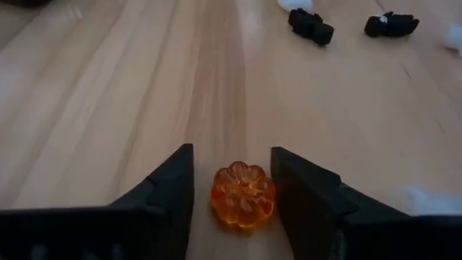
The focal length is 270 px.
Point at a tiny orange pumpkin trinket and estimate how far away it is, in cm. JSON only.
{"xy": [242, 197], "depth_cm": 8.8}
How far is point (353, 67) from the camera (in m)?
0.143
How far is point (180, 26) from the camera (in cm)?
16.1
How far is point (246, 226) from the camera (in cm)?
8.5
